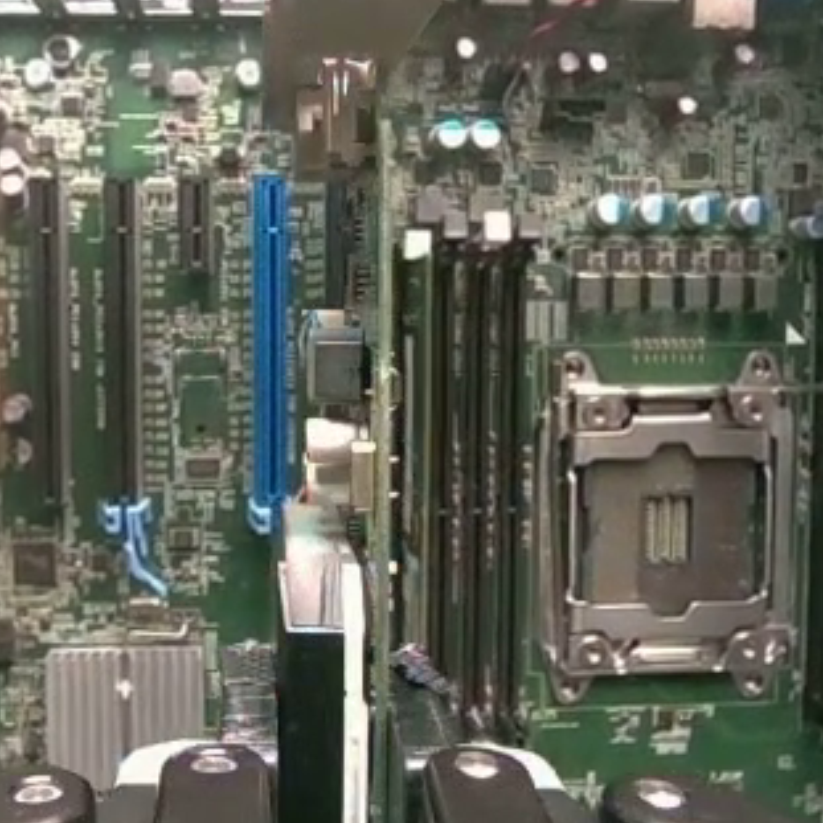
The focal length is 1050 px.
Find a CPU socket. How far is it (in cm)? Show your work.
Position in the image: (665, 538)
Endpoints: (665, 387), (665, 673)
Size in the image = 673 − 387 = 286 px
Real size ≈ 8.3 cm
Distance = focal length × real size / size in the image = 1050 × 8.3 / 286 = 30.5 cm
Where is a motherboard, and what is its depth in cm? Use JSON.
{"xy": [617, 318], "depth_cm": 30.0}
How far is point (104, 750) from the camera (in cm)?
29.4
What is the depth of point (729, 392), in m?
0.299
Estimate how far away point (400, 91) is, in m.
0.295
